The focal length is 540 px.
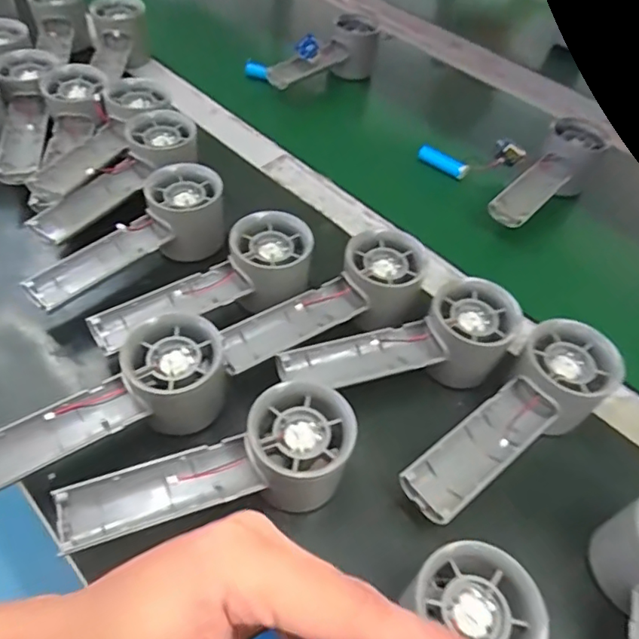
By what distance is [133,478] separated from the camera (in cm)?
29.0

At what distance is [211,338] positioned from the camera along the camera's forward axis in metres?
0.326

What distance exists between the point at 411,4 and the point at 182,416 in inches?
42.58

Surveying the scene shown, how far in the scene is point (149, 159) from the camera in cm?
43.8

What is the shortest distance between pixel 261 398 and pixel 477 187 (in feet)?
1.181

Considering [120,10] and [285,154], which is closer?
[285,154]

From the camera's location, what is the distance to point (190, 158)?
43.9 cm

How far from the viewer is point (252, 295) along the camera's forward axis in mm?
375

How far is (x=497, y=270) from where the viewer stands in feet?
1.744

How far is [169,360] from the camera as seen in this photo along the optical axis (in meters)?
0.318

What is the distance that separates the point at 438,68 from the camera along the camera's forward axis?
1274 millimetres

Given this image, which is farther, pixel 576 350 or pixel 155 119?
pixel 155 119

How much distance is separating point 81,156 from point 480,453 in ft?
1.257

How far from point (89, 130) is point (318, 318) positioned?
0.905 ft

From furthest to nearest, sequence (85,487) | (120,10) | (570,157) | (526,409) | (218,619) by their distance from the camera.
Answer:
(120,10) > (570,157) > (526,409) > (85,487) > (218,619)

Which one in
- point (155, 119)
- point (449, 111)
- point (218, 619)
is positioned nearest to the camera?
point (218, 619)

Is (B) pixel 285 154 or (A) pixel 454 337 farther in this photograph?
(B) pixel 285 154

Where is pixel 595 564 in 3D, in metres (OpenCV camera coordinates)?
(0.157, 0.139, 0.309)

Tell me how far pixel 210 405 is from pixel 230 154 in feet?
0.834

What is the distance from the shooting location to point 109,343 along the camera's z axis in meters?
0.348

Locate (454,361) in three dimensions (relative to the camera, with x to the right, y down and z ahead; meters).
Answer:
(0.089, 0.028, 0.356)

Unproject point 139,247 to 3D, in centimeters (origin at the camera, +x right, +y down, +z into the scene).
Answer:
(-13.2, -5.3, 39.0)
